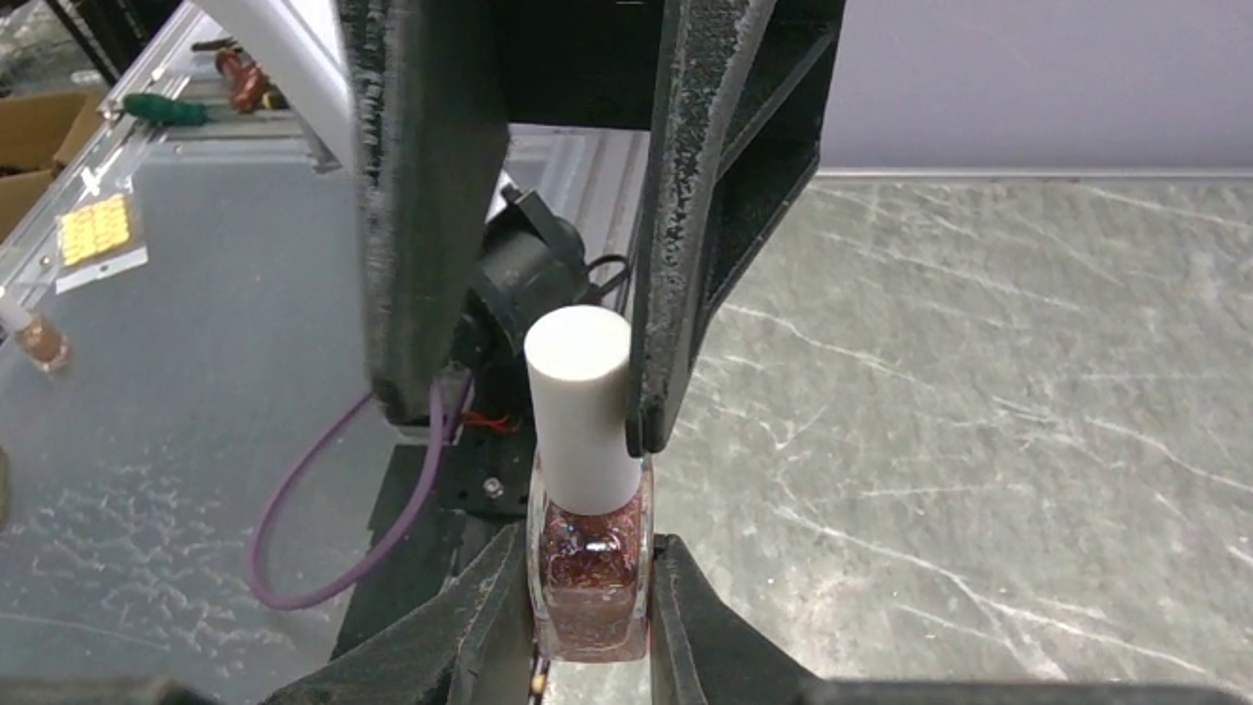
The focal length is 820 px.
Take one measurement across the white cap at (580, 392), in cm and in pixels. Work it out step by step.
Physical span ≈ 3.2 cm
Edge pixels: (575, 307), (589, 513)
Apparent span = sqrt((589 - 575)^2 + (513 - 307)^2) = 206 px
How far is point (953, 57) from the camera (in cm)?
61.9
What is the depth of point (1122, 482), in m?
0.475
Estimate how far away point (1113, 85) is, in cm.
61.9
